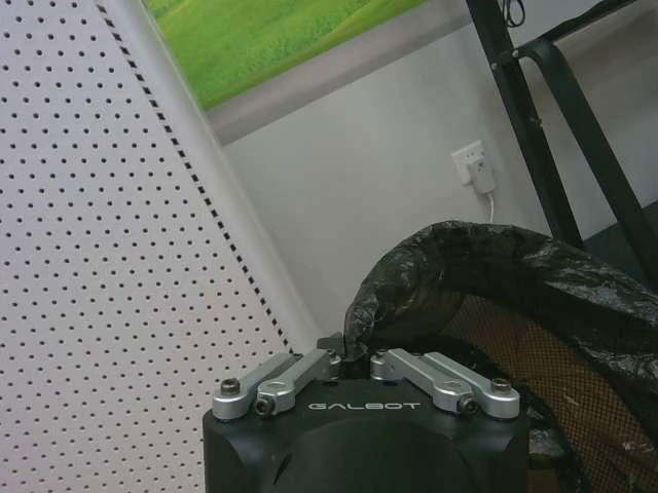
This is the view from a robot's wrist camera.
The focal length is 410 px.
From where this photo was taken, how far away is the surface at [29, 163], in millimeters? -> 401 mm.
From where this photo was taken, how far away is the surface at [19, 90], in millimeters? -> 389 mm.
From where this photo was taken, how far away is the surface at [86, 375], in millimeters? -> 443 mm.
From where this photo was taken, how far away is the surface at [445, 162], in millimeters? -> 991 mm.
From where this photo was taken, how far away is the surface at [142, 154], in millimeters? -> 415 mm.
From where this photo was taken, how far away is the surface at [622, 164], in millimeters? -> 1043 mm.
